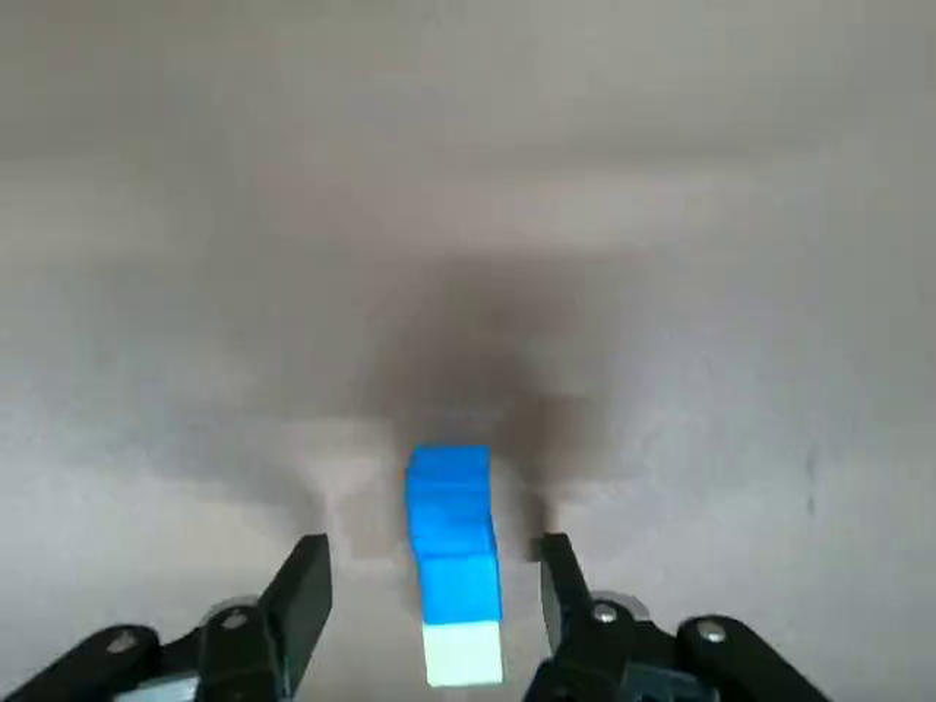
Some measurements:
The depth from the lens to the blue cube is 5 inches.
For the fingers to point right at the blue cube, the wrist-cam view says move up.
